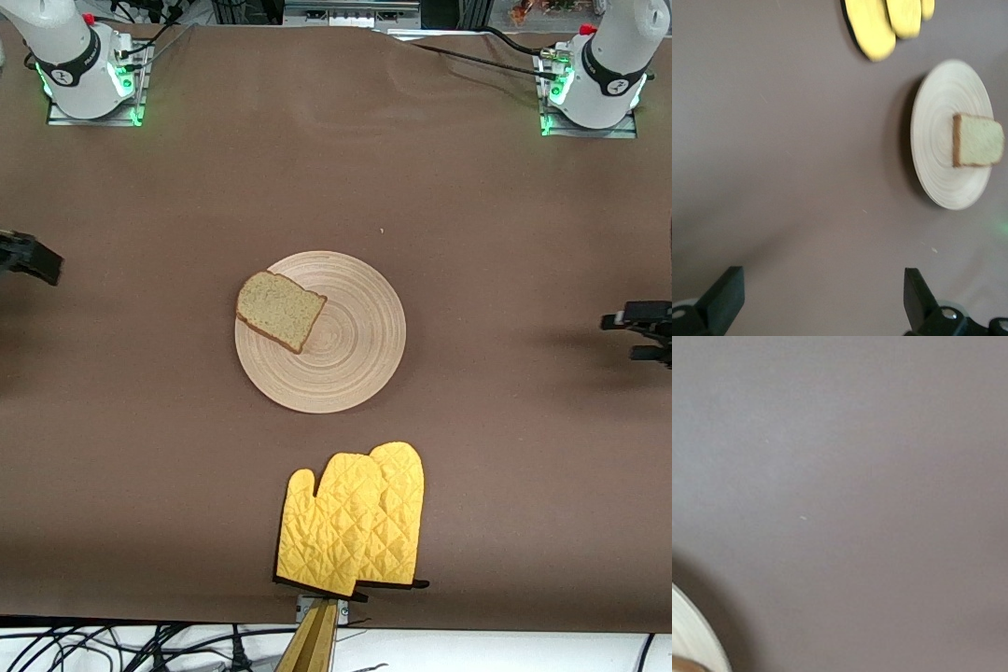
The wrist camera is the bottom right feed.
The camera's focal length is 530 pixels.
In this image, is the spot at (860, 343) over 70 cm away from the camera? -> No.
What distance is the spot at (920, 656) from the camera at (cm)? -> 48.5 cm.
Need depth of the spot at (672, 652) from the camera. Use cm. -> 50.8 cm.
How far back from the lens is the spot at (710, 506) (cm)? -> 51.4 cm.
Is the spot at (695, 470) nearer than 20 cm to the camera or not? -> No.
the depth at the spot at (812, 569) (cm)? -> 49.9 cm.
I'd like the distance from the camera to the spot at (756, 611). Use cm. -> 51.4 cm.
